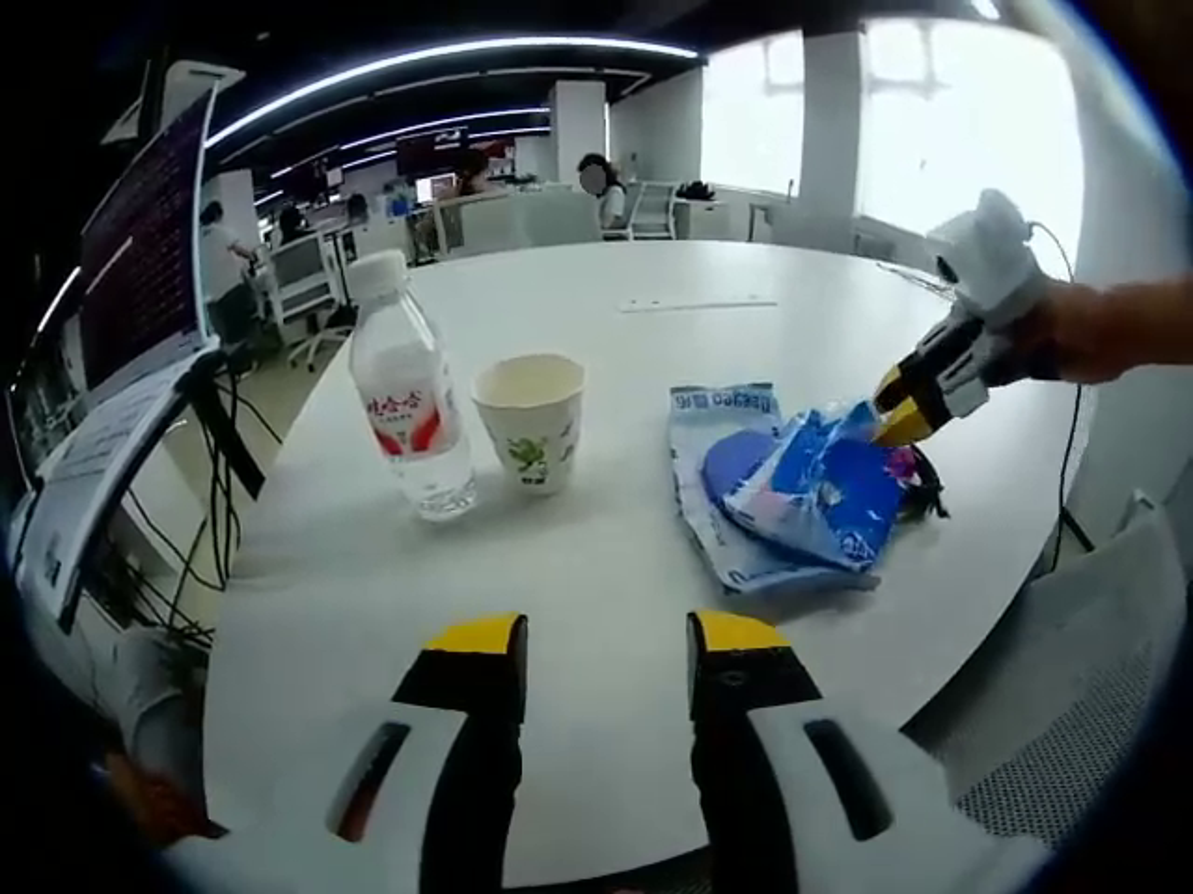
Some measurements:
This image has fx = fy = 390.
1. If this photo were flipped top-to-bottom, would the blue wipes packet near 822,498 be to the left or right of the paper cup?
right
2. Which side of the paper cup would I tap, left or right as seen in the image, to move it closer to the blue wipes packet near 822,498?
left
